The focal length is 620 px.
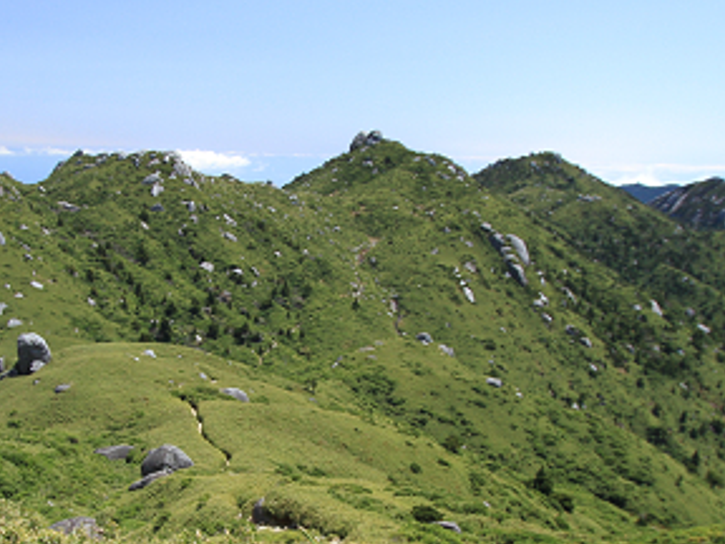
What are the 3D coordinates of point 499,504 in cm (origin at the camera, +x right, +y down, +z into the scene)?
(1214, 2186, 5572)

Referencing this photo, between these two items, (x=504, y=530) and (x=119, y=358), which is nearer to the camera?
(x=504, y=530)

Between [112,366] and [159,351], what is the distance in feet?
32.3

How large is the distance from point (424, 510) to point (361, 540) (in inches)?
410

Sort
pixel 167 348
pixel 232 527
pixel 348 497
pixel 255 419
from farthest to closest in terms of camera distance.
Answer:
pixel 167 348
pixel 255 419
pixel 348 497
pixel 232 527

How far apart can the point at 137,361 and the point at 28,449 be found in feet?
70.7

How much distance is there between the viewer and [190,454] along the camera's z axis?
1599 inches

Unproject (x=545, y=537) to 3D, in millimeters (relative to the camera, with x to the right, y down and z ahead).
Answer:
(8759, 13387, 30040)

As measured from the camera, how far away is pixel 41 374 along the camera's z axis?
5477 centimetres

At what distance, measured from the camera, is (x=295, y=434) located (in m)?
51.2

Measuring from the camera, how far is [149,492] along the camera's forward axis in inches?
1266

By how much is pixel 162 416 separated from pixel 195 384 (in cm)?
1097

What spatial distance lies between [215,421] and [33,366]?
2347 cm

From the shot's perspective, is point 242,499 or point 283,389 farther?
point 283,389

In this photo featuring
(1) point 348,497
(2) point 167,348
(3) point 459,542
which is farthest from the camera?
(2) point 167,348

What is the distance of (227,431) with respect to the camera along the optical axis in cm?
4675

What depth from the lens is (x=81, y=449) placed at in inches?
1585

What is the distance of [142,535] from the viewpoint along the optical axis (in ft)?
79.3

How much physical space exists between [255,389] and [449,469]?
2090 centimetres

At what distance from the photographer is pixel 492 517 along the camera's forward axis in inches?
1417

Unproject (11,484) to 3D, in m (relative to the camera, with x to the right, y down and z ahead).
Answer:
(-20.61, 12.64, 32.53)

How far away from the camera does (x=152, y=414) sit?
4758 centimetres

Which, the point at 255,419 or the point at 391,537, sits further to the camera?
the point at 255,419
